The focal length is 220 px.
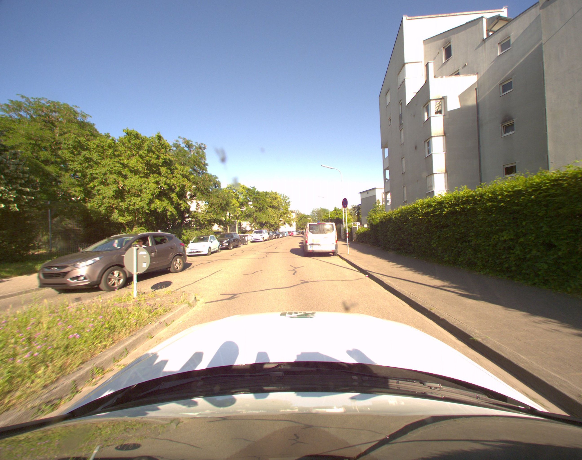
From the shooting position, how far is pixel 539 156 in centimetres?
1300

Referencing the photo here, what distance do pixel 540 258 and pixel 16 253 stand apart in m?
19.6

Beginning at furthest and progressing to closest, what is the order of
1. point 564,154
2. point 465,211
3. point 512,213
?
point 564,154
point 465,211
point 512,213

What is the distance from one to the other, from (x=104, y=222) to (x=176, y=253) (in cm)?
1875

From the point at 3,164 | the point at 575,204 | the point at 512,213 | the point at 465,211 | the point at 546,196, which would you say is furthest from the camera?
the point at 3,164

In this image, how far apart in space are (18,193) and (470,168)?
83.8ft

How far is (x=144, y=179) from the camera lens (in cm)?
1565

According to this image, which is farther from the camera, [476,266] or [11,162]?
[11,162]

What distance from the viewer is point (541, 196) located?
465 cm

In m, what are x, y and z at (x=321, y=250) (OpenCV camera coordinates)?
(1.48, 1.18, 12.01)

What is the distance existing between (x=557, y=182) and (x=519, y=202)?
31.9 inches

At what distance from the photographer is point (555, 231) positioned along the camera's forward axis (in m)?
4.33

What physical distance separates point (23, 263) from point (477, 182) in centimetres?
2740

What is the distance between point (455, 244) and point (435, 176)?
435 inches

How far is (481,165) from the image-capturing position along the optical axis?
15665 millimetres

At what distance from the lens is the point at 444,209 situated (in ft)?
23.9

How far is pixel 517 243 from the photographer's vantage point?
5.11 m

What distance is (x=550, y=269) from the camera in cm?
452

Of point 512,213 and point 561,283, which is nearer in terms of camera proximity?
point 561,283

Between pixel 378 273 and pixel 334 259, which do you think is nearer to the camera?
pixel 378 273

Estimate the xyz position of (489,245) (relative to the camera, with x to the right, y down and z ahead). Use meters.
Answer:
(5.13, 0.44, 5.76)

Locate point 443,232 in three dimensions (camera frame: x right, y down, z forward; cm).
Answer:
(514, 12, 754)

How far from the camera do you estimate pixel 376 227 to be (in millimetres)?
15117
